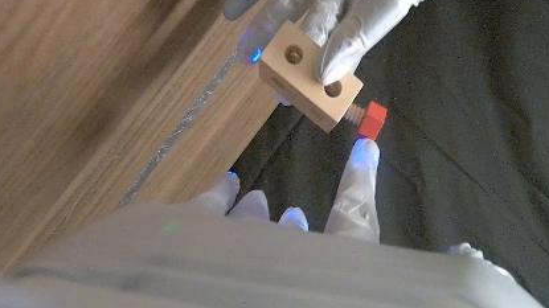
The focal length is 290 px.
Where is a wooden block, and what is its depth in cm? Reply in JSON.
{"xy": [290, 54], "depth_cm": 17.7}
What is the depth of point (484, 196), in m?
0.618
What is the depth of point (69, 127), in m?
0.211
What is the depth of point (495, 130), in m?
0.633
